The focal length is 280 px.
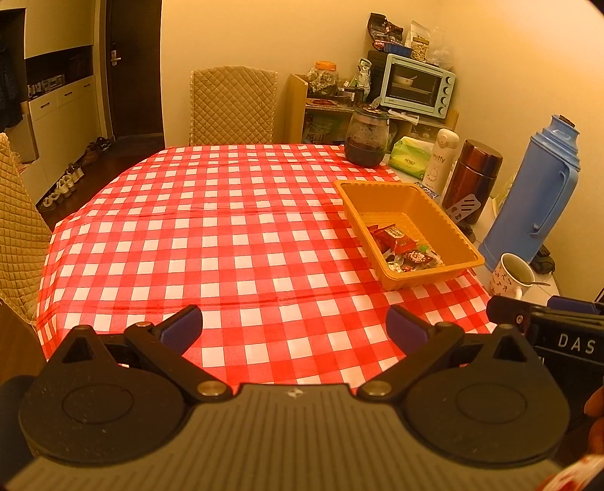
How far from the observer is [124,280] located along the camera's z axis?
39.0 centimetres

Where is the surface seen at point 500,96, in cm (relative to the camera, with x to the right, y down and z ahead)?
(97.3, -66.9, 92.9)

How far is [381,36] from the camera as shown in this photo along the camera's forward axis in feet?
4.102

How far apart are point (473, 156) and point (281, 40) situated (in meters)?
1.236

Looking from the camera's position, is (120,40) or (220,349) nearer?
(220,349)

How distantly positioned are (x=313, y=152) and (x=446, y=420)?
853 mm

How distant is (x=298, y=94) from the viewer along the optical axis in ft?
4.049

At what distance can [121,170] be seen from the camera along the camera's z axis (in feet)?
7.143

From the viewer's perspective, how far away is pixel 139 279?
1.298ft

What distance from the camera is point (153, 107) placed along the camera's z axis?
8.574 feet

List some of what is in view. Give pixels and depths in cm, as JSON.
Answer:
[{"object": "red-and-white checked tablecloth", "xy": [227, 234], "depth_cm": 50.1}, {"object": "orange plastic tray", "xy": [438, 212], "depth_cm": 52.7}]

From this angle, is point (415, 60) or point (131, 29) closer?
point (415, 60)

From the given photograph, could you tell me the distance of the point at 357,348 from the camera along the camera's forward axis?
0.348m

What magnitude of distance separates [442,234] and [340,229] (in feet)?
0.687

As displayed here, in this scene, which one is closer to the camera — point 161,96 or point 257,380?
point 257,380

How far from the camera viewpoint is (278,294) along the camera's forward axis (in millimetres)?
407

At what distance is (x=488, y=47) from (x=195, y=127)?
1551 mm

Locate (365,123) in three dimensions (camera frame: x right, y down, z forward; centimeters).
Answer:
(20.2, -32.2, 72.5)
